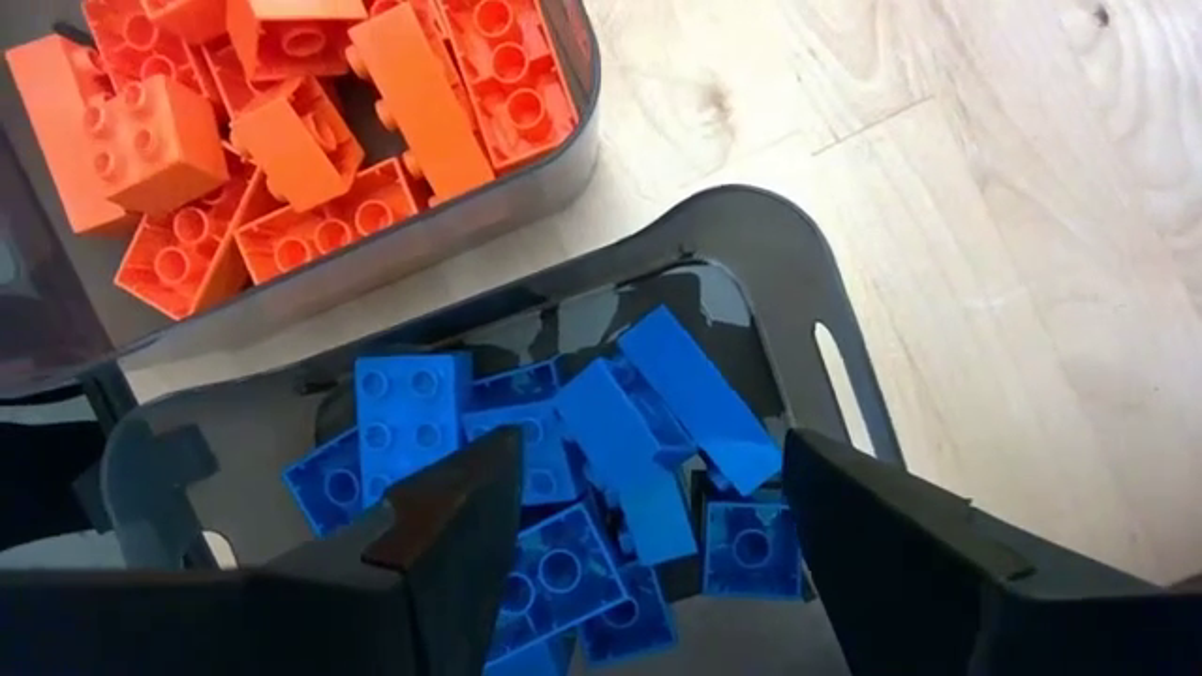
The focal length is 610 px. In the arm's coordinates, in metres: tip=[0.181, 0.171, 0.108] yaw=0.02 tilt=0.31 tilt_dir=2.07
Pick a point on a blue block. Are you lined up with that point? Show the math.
Blue block: at (658, 344)
Spot straight below the gripper: (677, 379)
Offset right in the image ~ -0.006 m
Offset up in the image ~ 0.011 m
Image right, in the arm's axes = (cos(yaw), sin(yaw)) = (cos(0.02), sin(0.02)) = (1.000, 0.020)
Image up, in the arm's axes = (-sin(yaw), cos(yaw)) = (-0.020, 1.000)
Move = offset right * image right + offset up * image up = -0.006 * (1.000, 0.020) + 0.011 * (-0.020, 1.000) = (-0.006, 0.011) m
New position = tip + move = (0.181, 0.171) + (-0.006, 0.011) = (0.175, 0.182) m
Distance to move = sqrt((-0.006)**2 + 0.011**2) = 0.013 m
Lined up (within 0.02 m)? 0.013 < 0.02, so yes
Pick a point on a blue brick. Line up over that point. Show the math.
Blue brick: at (410, 387)
Spot straight below the gripper: (677, 379)
Offset right in the image ~ -0.082 m
Offset up in the image ~ -0.002 m
Image right, in the arm's axes = (cos(yaw), sin(yaw)) = (cos(0.02), sin(0.02)) = (1.000, 0.020)
Image up, in the arm's axes = (-sin(yaw), cos(yaw)) = (-0.020, 1.000)
Move = offset right * image right + offset up * image up = -0.082 * (1.000, 0.020) + (-0.002) * (-0.020, 1.000) = (-0.082, -0.004) m
New position = tip + move = (0.181, 0.171) + (-0.082, -0.004) = (0.099, 0.167) m
Distance to move = sqrt((-0.082)**2 + (-0.004)**2) = 0.082 m
Already lined up (within 0.02 m)? 0.082 >= 0.02, so no
